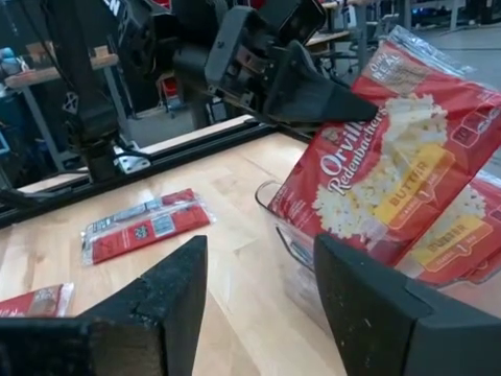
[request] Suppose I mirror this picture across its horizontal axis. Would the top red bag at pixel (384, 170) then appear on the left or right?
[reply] right
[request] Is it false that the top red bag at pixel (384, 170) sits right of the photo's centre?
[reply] no
